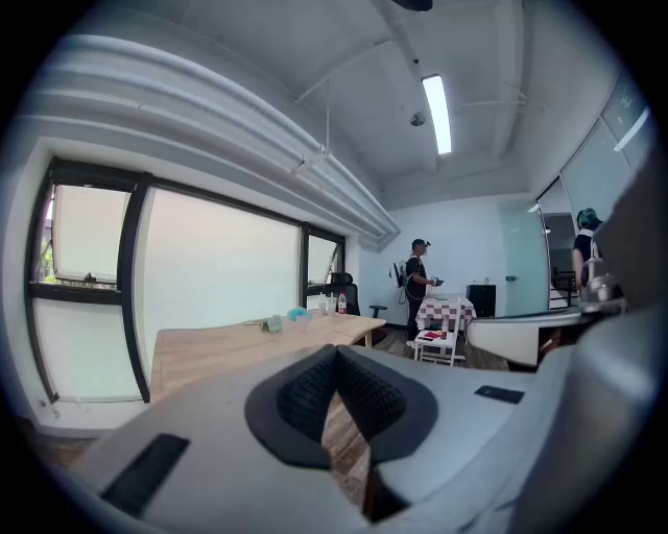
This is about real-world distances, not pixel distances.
Let me check the distance from the point at x=292, y=239 to the point at x=303, y=338. No need to be exact. Don't use digits.
Answer: one hundred thirty-one centimetres
How far from the camera would you say the point at x=349, y=340 is? No need to be exact. Don't use digits.
Answer: seventy-eight centimetres
Can you tell how far the point at x=456, y=199 is from the camera? No need to be exact. Don't use digits.
Answer: two hundred thirty-eight centimetres
Say how much deeper the point at x=329, y=259 sits than the point at x=340, y=208. No need to be exact. Don't use digits.
Answer: fifty-eight centimetres
How much distance separates the camera from the point at x=335, y=265? No need to be exact. Don't use digits.
Answer: two hundred sixty-four centimetres
Need the farther of the point at x=292, y=239 and the point at x=303, y=338 from the camera.
Answer: the point at x=292, y=239
